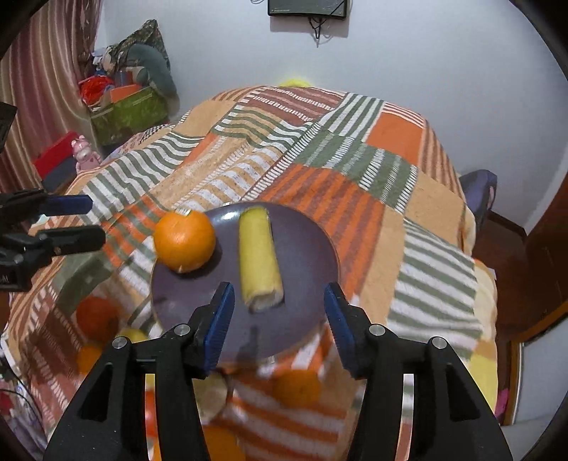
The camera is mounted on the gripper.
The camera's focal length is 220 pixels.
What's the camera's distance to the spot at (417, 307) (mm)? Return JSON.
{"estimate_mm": 184}
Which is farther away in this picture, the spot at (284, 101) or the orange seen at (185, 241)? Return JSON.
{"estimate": "spot at (284, 101)"}
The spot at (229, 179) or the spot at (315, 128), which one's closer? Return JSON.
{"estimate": "spot at (229, 179)"}
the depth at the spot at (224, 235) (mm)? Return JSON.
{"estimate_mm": 247}
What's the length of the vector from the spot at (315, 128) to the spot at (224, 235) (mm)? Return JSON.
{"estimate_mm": 279}
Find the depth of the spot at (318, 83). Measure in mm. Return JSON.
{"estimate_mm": 978}
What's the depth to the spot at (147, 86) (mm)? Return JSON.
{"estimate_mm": 1040}
